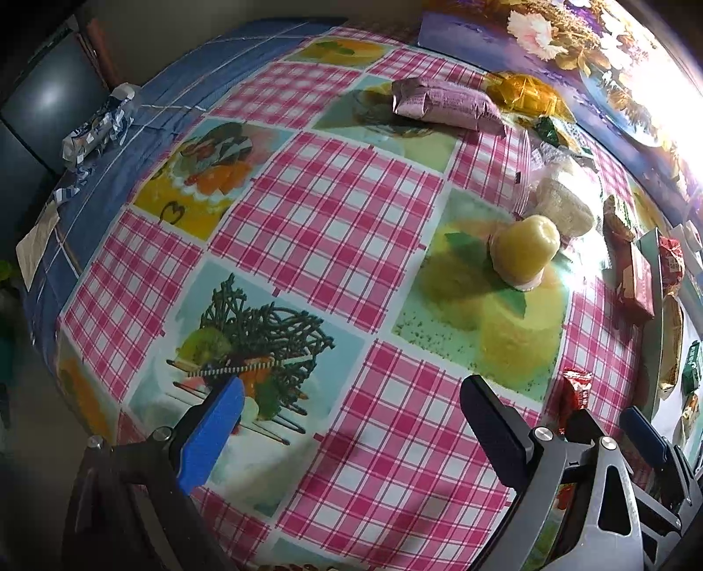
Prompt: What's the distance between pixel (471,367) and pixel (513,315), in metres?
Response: 0.045 metres

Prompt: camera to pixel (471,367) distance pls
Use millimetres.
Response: 139 millimetres

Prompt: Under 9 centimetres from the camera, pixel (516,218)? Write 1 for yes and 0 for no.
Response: 0

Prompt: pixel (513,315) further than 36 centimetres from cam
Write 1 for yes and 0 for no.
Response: 0

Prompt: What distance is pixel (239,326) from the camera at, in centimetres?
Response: 14.6 centimetres

